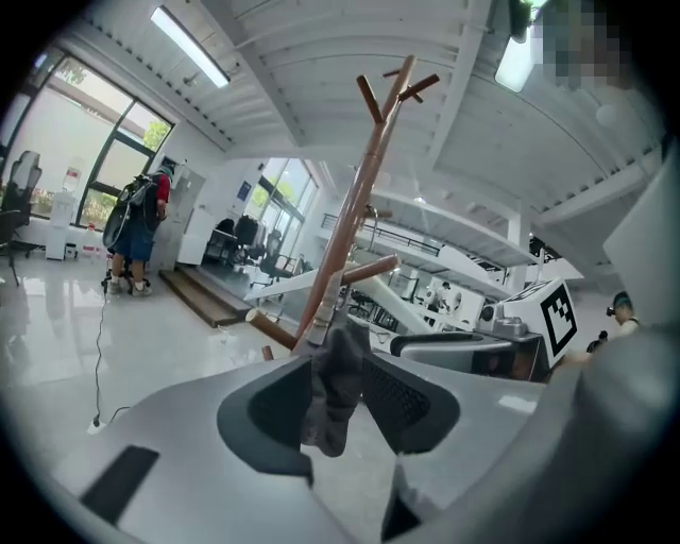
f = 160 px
(1) Depth estimate for the rack pole at [351, 223], please. (in m)
Solution: 0.21 m
(2) distance from camera to the surface at [209, 344] (m)?
Solution: 1.27 m
(3) What is the direct line distance between the rack pole at [351, 223] and the surface at [206, 366] (m)?
Solution: 1.67 m
